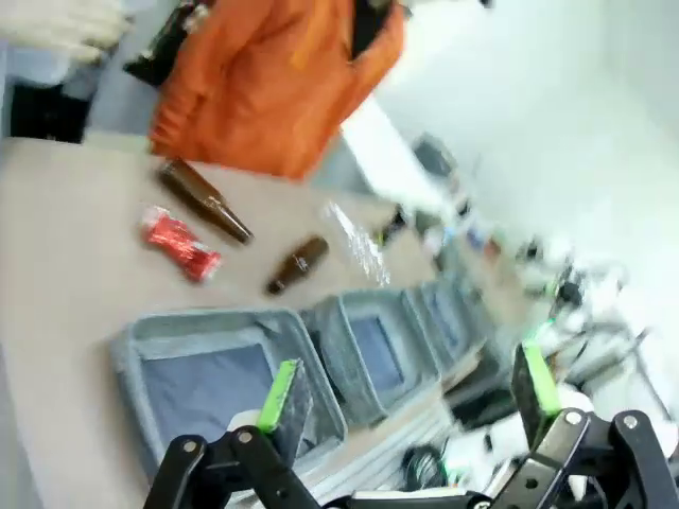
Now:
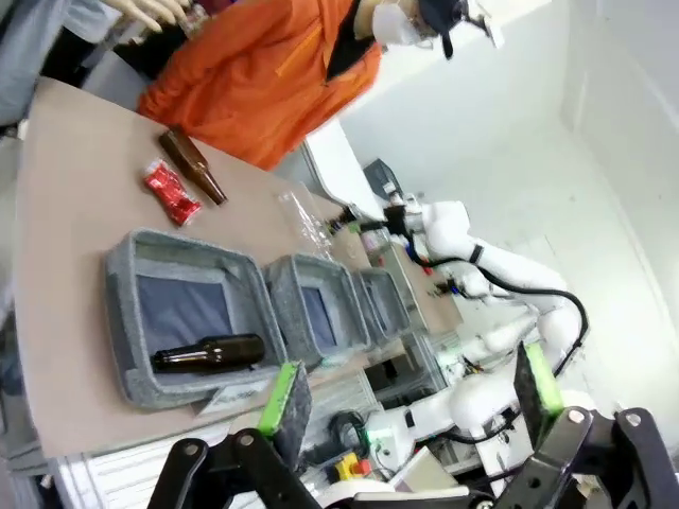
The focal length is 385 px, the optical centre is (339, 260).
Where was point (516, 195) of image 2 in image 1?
[571, 160]
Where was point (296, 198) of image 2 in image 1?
[340, 210]
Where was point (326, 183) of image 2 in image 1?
[370, 181]
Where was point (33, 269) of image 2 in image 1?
[26, 382]
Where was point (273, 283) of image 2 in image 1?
[321, 333]
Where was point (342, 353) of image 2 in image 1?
[410, 393]
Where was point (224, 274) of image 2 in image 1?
[261, 330]
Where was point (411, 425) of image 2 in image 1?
[489, 449]
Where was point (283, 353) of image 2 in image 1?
[340, 417]
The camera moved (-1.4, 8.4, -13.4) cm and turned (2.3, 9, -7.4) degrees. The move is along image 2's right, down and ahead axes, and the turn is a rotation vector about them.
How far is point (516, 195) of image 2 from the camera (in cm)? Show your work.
Same point in image 1: (571, 160)
Lens distortion: too large to triangulate
Estimated depth ≈ 323.8 cm
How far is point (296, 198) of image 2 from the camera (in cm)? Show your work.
Same point in image 1: (340, 210)
Lens distortion: small
Without the rotation = (340, 210) rotated by (-2.3, -9, 7.4) degrees = (285, 222)
Parallax in y = 222 - 198 = 24 px
Pixels from centre = 222 - 260 = -38 px
Depth = (focal length · move down - pixels from centre · move ahead) / parallax = (385 · 8.4 - (-38) · (-13.4)) / 24 = (3234 - 509.2) / 24 = 2724.8 / 24 = 113.5 cm
